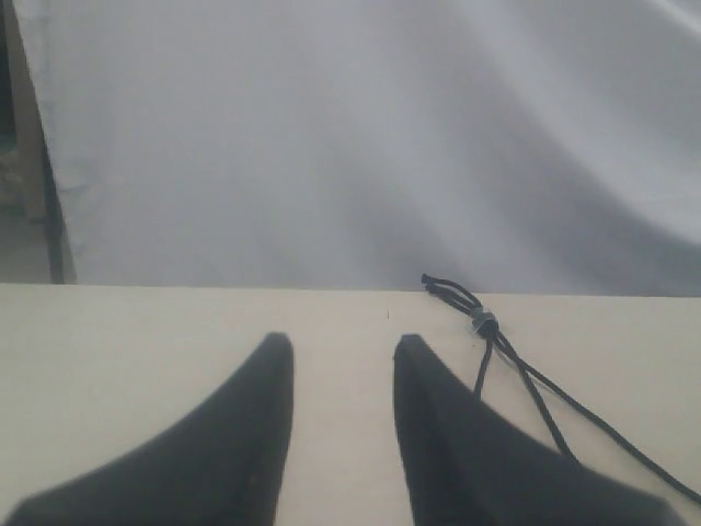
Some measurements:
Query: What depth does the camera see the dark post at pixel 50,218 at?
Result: Depth: 76.9 centimeters.
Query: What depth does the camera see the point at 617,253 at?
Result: Depth: 94.1 centimeters.
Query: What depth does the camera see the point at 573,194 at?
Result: Depth: 88.2 centimeters.
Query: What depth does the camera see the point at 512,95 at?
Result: Depth: 80.4 centimeters.
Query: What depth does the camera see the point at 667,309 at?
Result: Depth: 74.6 centimeters.
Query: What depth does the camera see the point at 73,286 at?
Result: Depth: 64.1 centimeters.
